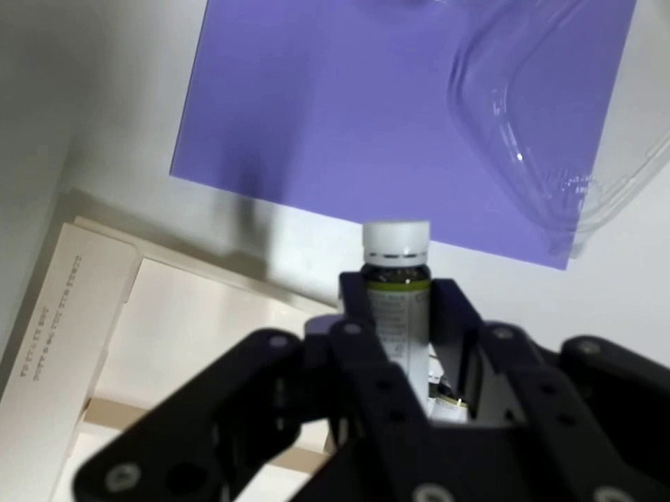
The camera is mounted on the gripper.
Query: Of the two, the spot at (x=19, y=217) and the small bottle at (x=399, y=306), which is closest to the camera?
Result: the small bottle at (x=399, y=306)
